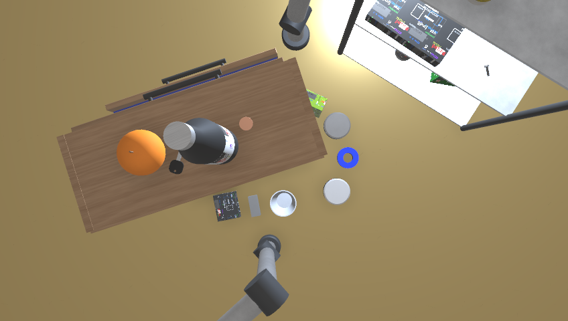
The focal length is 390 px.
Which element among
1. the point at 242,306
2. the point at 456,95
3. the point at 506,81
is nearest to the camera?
the point at 242,306

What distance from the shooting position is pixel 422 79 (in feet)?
4.18

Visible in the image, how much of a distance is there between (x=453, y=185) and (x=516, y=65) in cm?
42.7

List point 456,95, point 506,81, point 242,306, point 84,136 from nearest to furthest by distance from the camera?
1. point 84,136
2. point 242,306
3. point 506,81
4. point 456,95

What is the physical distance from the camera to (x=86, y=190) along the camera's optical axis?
65.2 centimetres

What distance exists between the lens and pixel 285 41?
126.3 cm

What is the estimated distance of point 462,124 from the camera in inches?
49.91

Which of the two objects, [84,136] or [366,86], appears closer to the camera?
[84,136]

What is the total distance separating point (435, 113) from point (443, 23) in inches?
14.71

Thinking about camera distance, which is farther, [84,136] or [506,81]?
[506,81]

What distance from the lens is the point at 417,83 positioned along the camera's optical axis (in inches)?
50.16

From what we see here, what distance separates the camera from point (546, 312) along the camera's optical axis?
1259 millimetres

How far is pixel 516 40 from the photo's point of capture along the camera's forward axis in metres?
0.73

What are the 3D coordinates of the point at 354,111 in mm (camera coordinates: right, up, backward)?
(231, 161, -1288)

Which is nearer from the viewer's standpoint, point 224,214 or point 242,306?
point 242,306

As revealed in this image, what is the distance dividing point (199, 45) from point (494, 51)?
2.872 ft

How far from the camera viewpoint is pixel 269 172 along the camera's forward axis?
2.108 ft

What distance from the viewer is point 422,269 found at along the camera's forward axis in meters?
1.27

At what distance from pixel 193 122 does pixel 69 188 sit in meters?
1.04

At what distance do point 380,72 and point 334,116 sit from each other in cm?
21.0

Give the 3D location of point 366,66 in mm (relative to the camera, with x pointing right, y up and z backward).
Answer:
(266, 305, -1281)

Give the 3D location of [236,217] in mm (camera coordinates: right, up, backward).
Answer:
(-154, -184, -1269)

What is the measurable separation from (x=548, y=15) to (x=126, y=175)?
2.653 feet
